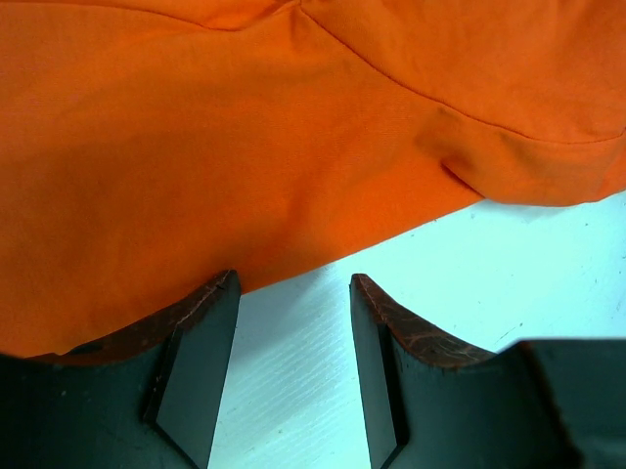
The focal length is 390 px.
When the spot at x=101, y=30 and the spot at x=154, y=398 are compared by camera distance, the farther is the spot at x=101, y=30.
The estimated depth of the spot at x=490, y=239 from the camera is twenty centimetres.
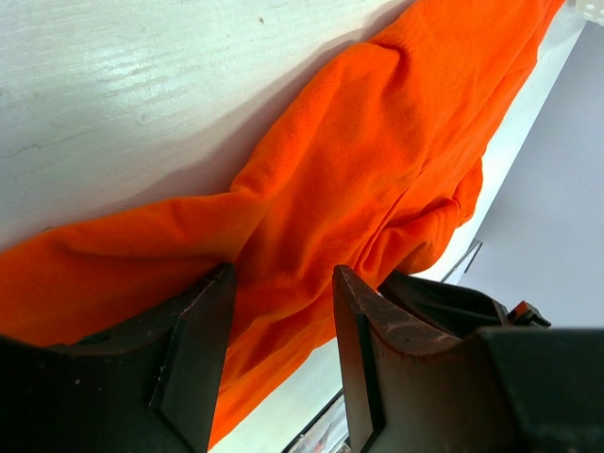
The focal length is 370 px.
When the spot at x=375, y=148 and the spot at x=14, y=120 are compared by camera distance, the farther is the spot at x=375, y=148.
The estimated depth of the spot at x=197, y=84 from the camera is ten centimetres.
